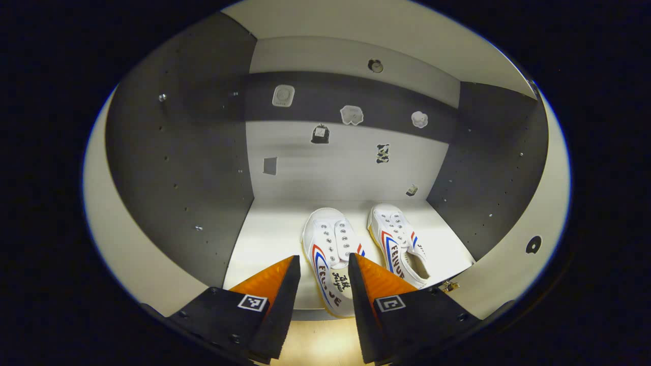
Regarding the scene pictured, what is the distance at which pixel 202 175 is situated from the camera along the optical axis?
0.158m

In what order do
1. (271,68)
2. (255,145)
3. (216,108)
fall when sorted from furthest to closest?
1. (255,145)
2. (271,68)
3. (216,108)

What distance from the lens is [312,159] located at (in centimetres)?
34.5

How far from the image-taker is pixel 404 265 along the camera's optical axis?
7.13 inches

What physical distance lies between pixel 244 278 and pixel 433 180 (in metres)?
0.528

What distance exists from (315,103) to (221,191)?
0.800 feet

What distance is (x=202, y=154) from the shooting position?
0.502 ft

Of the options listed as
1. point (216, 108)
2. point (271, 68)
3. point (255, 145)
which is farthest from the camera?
point (255, 145)

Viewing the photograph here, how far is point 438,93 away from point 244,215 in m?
0.559

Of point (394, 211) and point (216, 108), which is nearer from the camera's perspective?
point (216, 108)

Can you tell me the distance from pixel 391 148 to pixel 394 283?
12.88 inches

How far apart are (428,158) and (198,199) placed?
19.15 inches

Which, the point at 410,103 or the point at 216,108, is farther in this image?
the point at 410,103

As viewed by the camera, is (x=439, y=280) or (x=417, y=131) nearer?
(x=439, y=280)

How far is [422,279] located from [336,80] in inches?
15.77

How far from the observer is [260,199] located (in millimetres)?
387

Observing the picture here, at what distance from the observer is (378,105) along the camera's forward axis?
0.941 ft

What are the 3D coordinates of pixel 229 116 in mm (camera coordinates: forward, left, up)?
(206, 155, 123)

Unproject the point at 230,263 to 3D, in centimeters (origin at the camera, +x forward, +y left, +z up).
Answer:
(21.3, 16.6, -15.7)

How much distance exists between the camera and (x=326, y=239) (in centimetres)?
23.7

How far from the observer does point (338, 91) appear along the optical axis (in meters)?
0.266

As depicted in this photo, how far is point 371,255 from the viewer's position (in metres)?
0.270

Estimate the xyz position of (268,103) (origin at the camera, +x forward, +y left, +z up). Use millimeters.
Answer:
(267, 112, 176)
